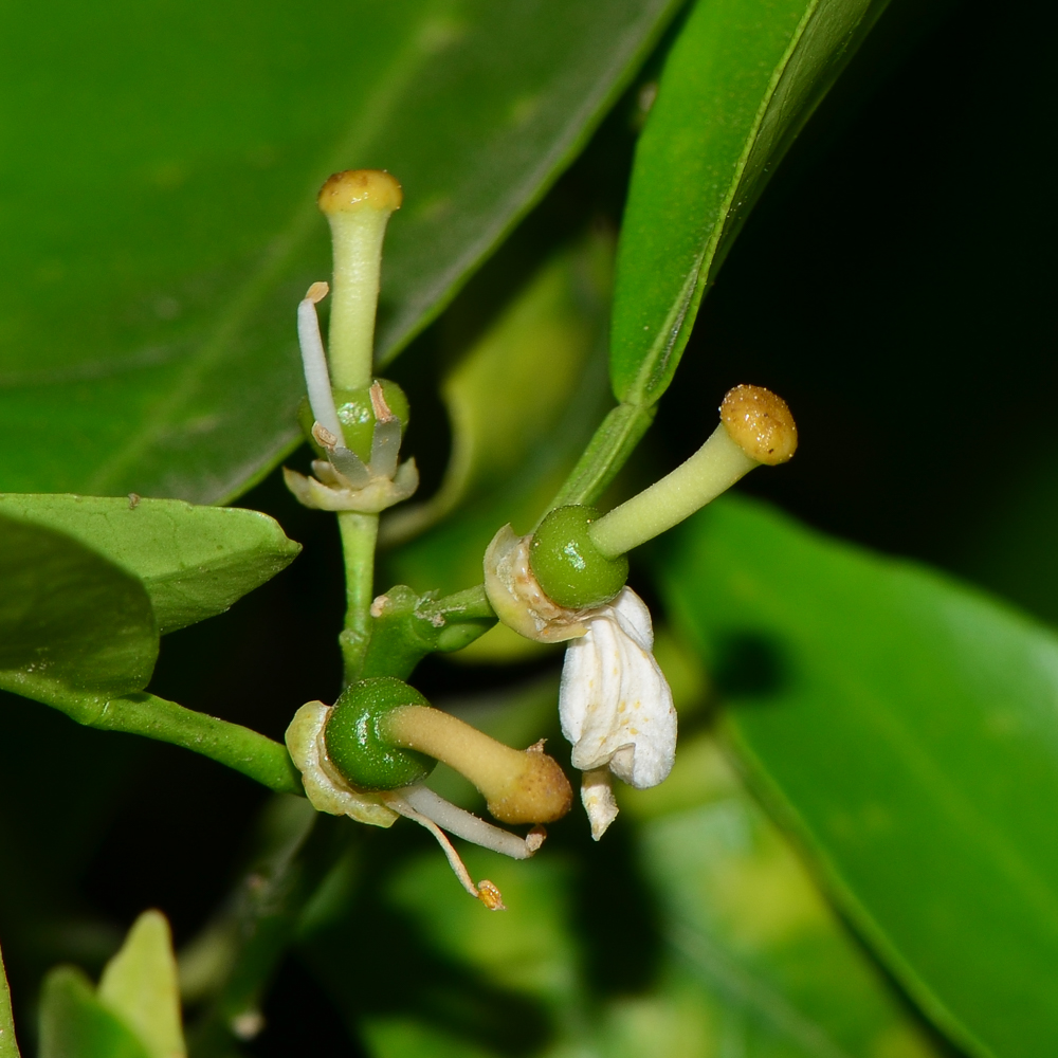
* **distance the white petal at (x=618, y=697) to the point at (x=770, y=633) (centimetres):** 3.9
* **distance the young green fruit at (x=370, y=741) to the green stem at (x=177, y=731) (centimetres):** 0.8
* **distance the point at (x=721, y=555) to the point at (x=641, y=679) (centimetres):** 4.0
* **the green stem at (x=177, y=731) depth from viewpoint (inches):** 3.0
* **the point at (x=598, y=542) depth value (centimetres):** 7.3
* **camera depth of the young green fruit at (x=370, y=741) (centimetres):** 7.4
